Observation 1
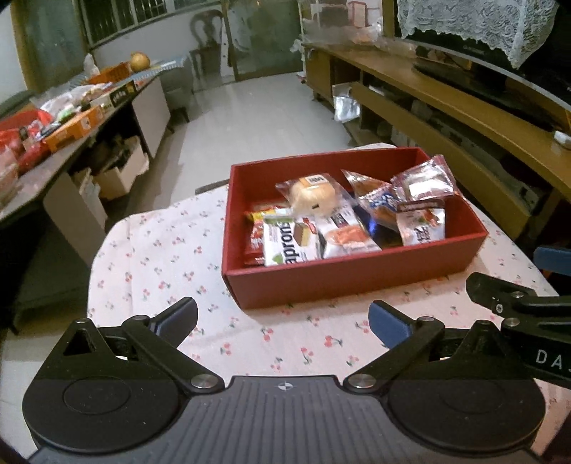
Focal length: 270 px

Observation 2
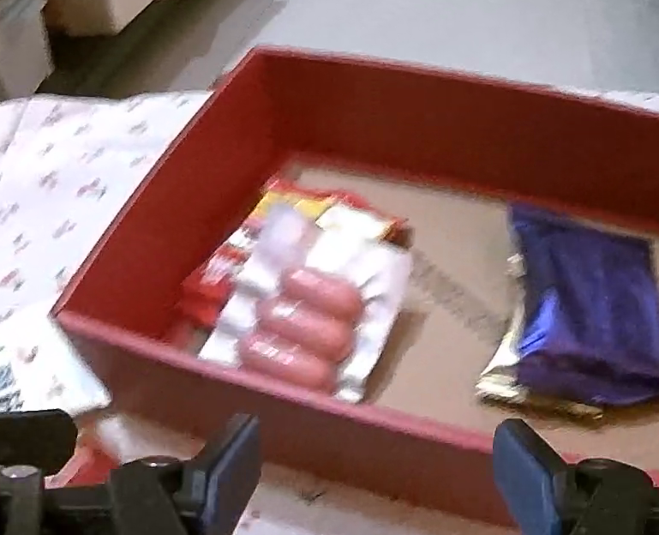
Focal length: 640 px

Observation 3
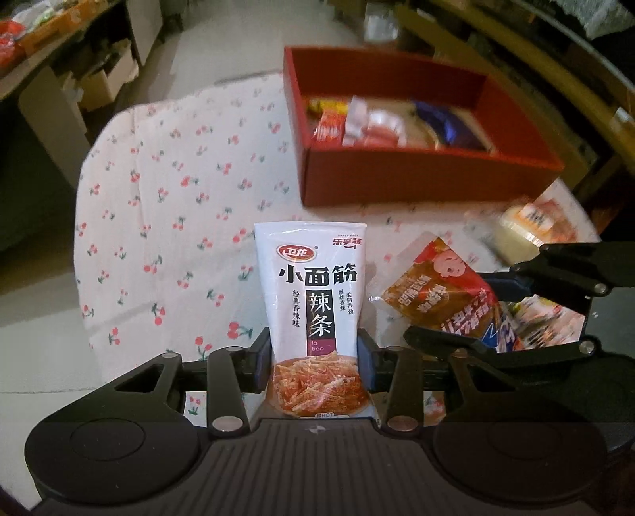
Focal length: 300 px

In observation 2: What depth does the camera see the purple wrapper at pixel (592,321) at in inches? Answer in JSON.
{"answer_in": 9.9}
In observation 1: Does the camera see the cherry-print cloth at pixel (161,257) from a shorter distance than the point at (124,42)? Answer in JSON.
{"answer": true}
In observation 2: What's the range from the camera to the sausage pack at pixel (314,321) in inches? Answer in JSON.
{"answer_in": 10.4}
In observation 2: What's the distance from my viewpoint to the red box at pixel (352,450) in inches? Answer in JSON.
{"answer_in": 8.3}
